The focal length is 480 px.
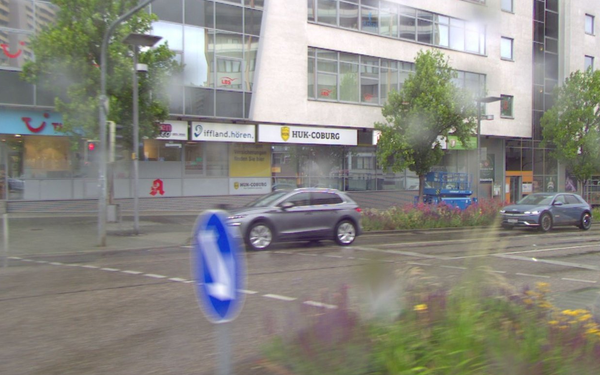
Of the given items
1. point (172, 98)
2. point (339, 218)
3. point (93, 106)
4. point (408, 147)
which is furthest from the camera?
point (408, 147)

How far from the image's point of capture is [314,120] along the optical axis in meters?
27.8

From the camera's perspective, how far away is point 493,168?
38.9 meters

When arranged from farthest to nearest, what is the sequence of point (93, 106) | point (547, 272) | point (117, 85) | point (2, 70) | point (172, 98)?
1. point (172, 98)
2. point (2, 70)
3. point (117, 85)
4. point (93, 106)
5. point (547, 272)

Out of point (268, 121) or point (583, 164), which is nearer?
point (268, 121)

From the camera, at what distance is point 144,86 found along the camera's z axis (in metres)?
18.6

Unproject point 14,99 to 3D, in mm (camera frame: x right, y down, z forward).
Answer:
(-11735, -3503, 19684)

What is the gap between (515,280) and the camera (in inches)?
315

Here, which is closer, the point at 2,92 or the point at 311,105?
the point at 2,92

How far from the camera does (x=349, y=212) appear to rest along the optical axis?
14.0 metres

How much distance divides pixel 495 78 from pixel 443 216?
66.1ft

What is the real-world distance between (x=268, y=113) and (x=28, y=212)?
40.9 feet

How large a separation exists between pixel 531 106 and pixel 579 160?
22.3 feet

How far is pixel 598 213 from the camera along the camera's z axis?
91.2 ft

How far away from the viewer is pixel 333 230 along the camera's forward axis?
13.6 meters

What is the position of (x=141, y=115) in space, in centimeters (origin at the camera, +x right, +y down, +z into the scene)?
(-632, -274, 1901)

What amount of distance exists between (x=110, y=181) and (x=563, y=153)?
31.6 meters

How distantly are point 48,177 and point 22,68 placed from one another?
6.06 metres

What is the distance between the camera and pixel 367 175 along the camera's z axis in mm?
32330

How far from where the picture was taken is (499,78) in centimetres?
3650

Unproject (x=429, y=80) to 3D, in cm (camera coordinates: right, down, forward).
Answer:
(707, -563, 2620)

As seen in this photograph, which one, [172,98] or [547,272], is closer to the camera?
[547,272]

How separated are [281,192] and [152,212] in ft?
71.3
